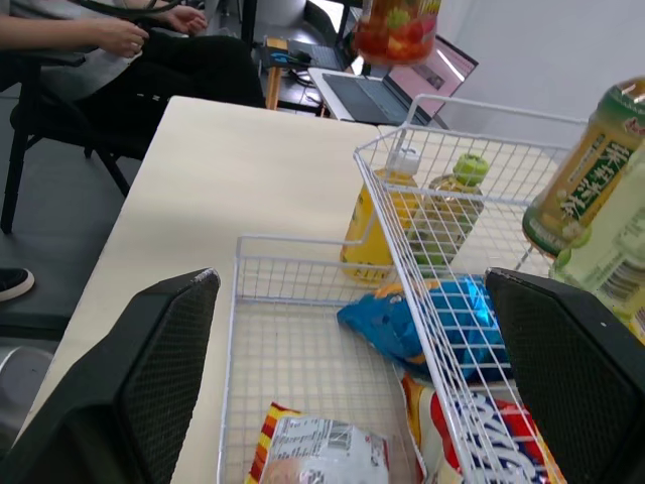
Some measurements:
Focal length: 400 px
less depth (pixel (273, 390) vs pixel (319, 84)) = Pixel (273, 390)
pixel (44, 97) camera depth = 40.0 inches
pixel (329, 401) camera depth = 12.5 inches
